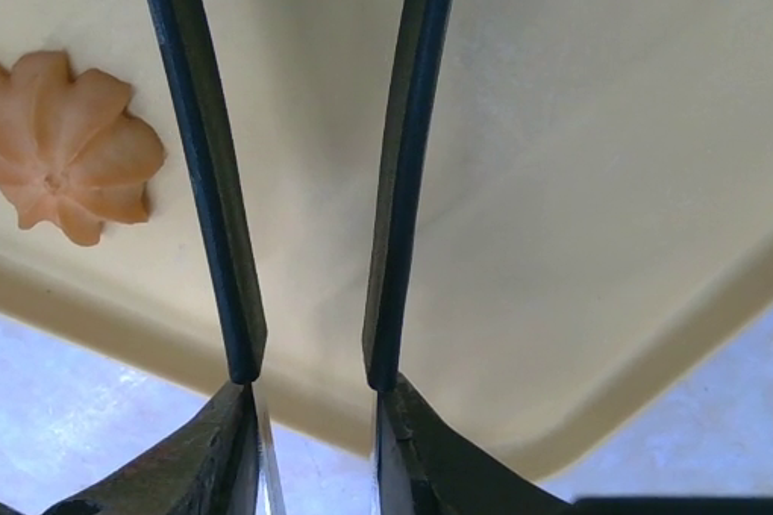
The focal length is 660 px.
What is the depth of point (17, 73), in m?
0.14
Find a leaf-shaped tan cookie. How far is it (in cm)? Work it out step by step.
Location: (65, 152)
Edges: (33, 225), (76, 78)
Size in pixels = √((76 − 33)² + (225 − 78)²) = 153 px
Actual size ≈ 3.4 cm
Depth = focal length × actual size ÷ size in pixels = 660 × 3.4 ÷ 153 = 14.7 cm
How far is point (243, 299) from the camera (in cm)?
12.1
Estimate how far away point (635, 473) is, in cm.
23.6
